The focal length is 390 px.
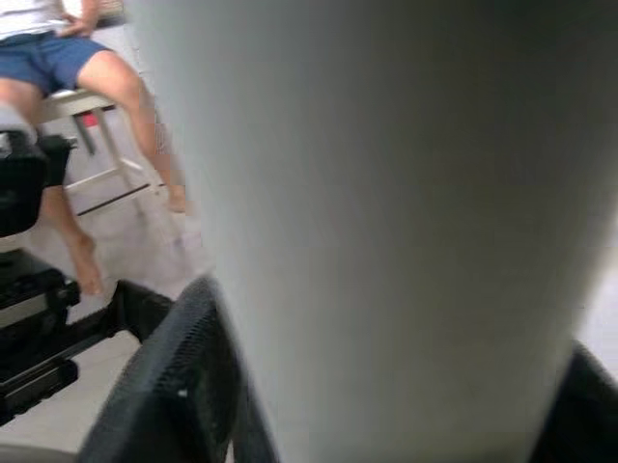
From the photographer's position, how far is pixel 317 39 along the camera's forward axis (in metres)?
0.04

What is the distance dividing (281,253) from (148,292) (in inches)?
5.08

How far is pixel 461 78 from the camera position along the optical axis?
0.04 m

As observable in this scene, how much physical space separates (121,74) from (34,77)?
20.3 centimetres

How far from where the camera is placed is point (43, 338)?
0.16 m

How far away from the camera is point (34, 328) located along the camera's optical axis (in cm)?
15.3

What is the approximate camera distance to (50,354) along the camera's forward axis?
0.16m

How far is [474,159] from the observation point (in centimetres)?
4.5

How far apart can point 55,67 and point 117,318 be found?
41.16 inches

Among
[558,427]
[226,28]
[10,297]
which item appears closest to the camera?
[226,28]

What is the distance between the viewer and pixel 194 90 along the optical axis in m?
0.05

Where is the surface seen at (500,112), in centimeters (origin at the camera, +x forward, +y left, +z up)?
(4.4, -2.2, 1.3)

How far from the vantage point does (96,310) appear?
7.15 inches

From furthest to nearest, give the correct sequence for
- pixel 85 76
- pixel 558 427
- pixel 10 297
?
pixel 85 76 > pixel 10 297 > pixel 558 427

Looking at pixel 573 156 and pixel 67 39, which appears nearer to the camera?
pixel 573 156

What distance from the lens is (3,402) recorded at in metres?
0.15

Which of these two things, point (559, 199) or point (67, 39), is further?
point (67, 39)

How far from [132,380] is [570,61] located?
0.236ft

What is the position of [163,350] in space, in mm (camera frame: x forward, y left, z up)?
(62, 23, -20)

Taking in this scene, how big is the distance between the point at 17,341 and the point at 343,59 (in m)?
0.17

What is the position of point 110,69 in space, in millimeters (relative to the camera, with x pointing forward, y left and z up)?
(958, 493, 392)

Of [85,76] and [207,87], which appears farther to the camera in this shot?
[85,76]

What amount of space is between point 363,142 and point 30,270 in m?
0.16
